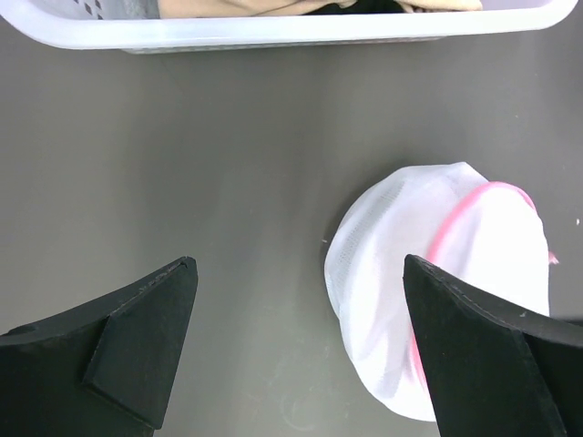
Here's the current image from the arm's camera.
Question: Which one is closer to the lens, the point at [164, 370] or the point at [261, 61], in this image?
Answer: the point at [164, 370]

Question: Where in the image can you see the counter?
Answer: [228, 164]

